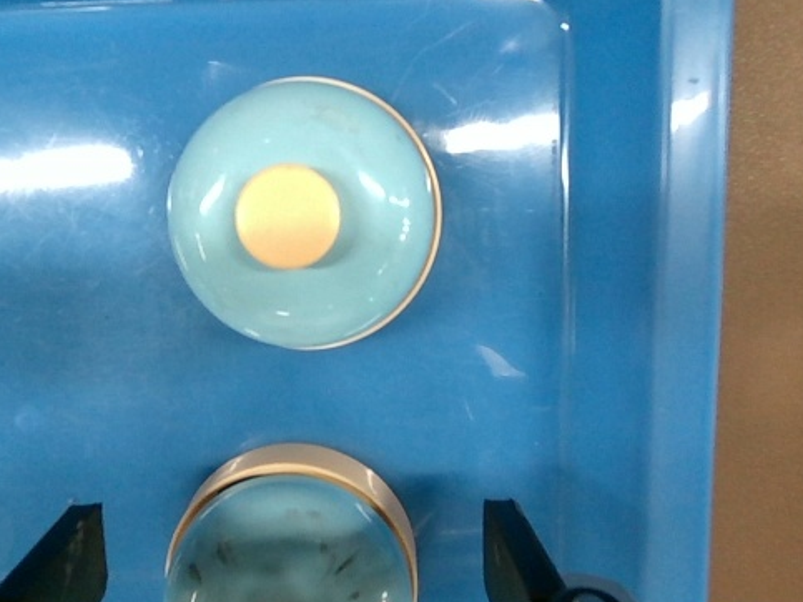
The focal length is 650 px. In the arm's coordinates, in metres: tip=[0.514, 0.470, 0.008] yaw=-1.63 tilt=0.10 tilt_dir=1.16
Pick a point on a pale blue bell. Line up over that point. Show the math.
Pale blue bell: pixel (290, 552)
Spot straight below the gripper: (293, 512)
Error right in the picture ≈ 0.003 m
Error up in the picture ≈ 0.002 m
Picture right, in the arm's axes = (cos(yaw), sin(yaw)) = (cos(-1.63), sin(-1.63)) = (-0.059, -0.998)
Picture up, in the arm's axes = (-sin(yaw), cos(yaw)) = (0.998, -0.059)
Move = error right · picture right + error up · picture up = 0.003 · (-0.059, -0.998) + 0.002 · (0.998, -0.059) = (0.002, -0.003) m
Target = tip + move = (0.514, 0.470) + (0.002, -0.003) = (0.516, 0.467) m
Length of the move = √(0.002² + (-0.003)²) = 0.004 m
Lined up already (within 0.02 m)? 0.004 < 0.02, so yes
